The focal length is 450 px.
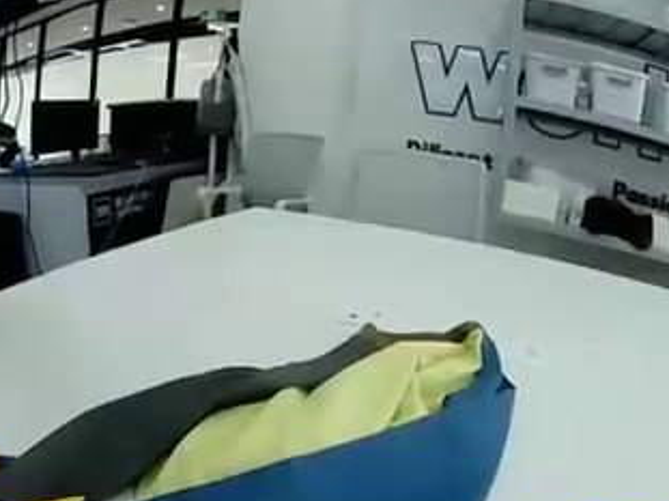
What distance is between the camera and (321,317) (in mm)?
553

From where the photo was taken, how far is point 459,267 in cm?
84.1

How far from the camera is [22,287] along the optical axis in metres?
0.561

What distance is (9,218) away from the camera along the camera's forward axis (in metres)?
2.076

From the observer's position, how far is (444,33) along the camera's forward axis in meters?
2.455

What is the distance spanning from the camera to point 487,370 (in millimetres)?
424

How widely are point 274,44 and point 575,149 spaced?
73.11 inches

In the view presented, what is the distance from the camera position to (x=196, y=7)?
334.9cm

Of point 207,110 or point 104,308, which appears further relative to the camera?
point 207,110

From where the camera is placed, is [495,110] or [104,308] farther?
[495,110]

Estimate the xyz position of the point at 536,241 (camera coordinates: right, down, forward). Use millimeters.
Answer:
(1103, -70, 2322)

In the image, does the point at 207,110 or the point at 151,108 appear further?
the point at 151,108

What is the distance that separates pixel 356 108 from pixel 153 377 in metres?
2.551

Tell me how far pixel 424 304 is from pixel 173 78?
3.623m

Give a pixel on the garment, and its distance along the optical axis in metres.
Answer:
[291, 469], 0.249 metres

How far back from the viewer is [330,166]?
8.623ft

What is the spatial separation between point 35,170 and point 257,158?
1.302m

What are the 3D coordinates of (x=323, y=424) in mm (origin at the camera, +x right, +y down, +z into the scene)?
(-7, 115, 286)
